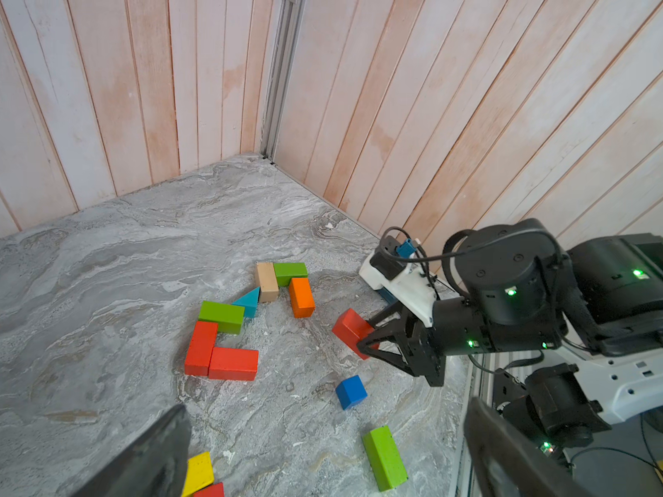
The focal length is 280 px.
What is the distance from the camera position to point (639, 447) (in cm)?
53.1

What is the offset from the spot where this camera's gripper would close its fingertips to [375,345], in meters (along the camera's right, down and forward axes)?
(0.058, 0.066, 0.268)

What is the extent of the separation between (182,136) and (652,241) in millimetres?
704

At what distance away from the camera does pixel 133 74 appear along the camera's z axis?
1.443 feet

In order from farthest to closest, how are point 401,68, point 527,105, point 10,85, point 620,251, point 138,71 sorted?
point 401,68 → point 527,105 → point 138,71 → point 10,85 → point 620,251

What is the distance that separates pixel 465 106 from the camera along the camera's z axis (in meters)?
0.58

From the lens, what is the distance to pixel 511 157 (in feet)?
1.90

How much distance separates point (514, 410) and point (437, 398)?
11.8 cm

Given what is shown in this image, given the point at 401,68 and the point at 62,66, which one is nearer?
the point at 62,66

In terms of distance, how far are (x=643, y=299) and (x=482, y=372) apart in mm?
368

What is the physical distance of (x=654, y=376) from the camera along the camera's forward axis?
32.3 centimetres

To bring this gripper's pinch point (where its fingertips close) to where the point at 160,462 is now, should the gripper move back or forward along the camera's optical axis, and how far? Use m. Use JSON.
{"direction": "back", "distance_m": 0.020}

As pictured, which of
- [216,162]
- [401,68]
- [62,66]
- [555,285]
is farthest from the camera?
[216,162]

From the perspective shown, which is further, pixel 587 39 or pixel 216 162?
pixel 216 162

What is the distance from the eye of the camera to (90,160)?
0.44 metres

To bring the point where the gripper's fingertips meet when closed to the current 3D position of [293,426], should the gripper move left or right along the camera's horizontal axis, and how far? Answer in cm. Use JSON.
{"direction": "left", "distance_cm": 4.8}

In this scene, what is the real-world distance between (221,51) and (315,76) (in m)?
0.22

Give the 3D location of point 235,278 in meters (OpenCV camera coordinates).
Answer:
(-0.168, 0.050, 0.481)

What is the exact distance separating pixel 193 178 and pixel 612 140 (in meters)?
0.81

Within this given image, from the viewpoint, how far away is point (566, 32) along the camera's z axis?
18.57 inches

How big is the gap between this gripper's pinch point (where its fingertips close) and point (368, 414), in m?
0.36

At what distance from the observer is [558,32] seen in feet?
1.56

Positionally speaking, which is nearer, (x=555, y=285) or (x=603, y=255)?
(x=555, y=285)

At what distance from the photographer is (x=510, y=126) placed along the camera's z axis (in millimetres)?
557

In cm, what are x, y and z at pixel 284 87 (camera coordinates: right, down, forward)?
(-12.0, -38.1, 70.9)

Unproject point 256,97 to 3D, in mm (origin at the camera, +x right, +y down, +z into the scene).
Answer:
(-187, -350, 696)

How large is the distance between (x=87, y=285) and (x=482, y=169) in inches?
29.12
